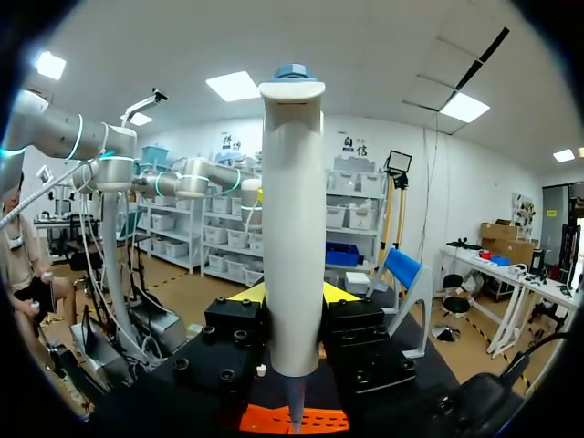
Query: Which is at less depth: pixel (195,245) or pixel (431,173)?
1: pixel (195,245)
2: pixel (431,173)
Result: 2
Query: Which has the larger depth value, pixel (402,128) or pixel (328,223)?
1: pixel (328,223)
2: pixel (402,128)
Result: 2
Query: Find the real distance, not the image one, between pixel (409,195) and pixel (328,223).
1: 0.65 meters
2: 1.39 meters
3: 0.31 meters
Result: 2
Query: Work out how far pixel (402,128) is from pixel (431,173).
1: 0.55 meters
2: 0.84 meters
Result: 2
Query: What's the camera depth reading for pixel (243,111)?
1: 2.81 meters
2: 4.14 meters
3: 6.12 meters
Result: 1
